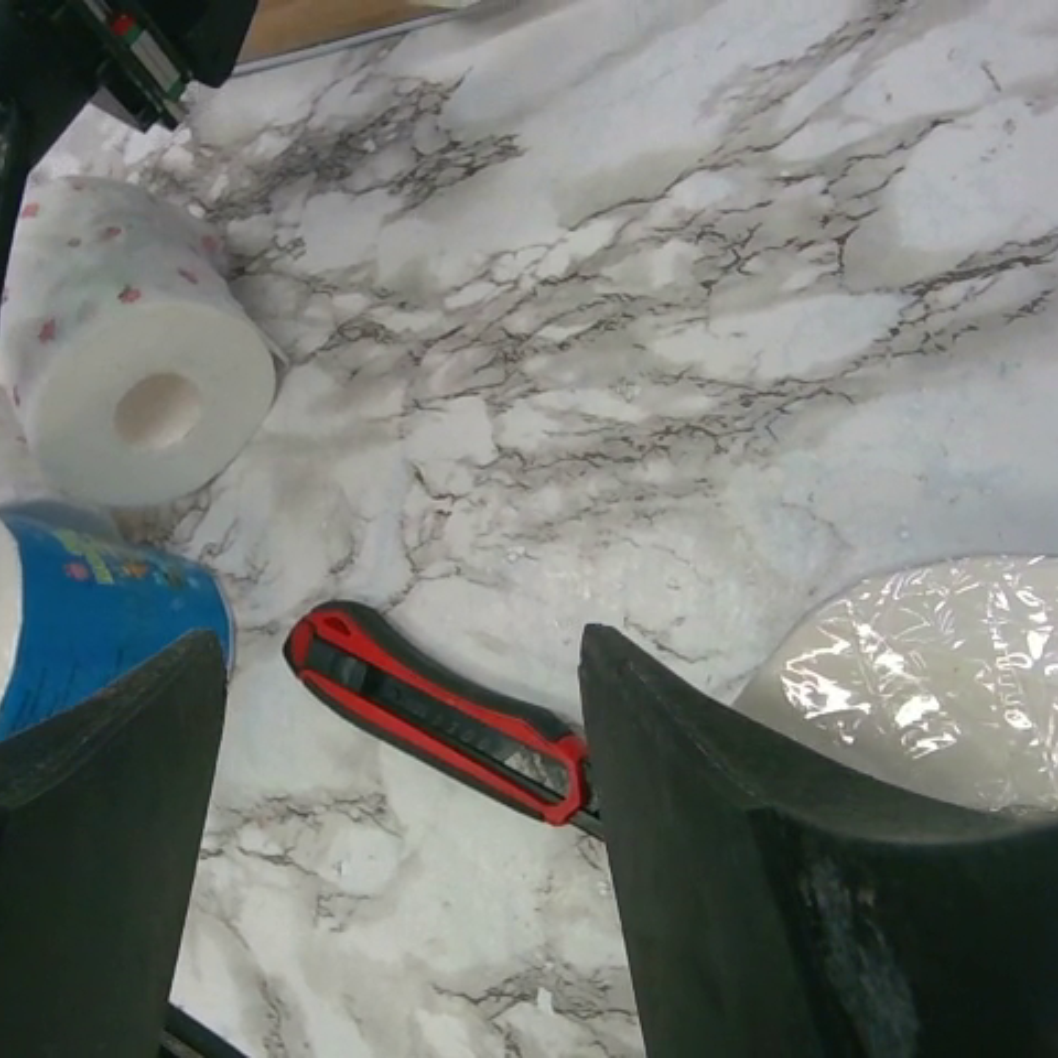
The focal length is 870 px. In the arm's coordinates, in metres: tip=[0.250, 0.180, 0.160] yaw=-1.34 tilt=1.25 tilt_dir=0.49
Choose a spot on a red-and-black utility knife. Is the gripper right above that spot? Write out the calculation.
Red-and-black utility knife: at (508, 748)
Going straight down, the gripper lands at: (711, 703)
Gap right in the picture ≈ -0.064 m
Gap up in the picture ≈ -0.011 m
Picture right, in the arm's axes = (cos(yaw), sin(yaw)) = (cos(-1.34), sin(-1.34)) = (0.229, -0.973)
Picture up, in the arm's axes = (-sin(yaw), cos(yaw)) = (0.973, 0.229)
Move = gap right × picture right + gap up × picture up = -0.064 × (0.229, -0.973) + (-0.011) × (0.973, 0.229) = (-0.025, 0.060) m
Target = tip + move = (0.250, 0.180) + (-0.025, 0.060) = (0.225, 0.240) m
Distance to move = √((-0.025)² + 0.060²) = 0.065 m
Lined up (within 0.02 m)? 0.065 ≥ 0.02, so no
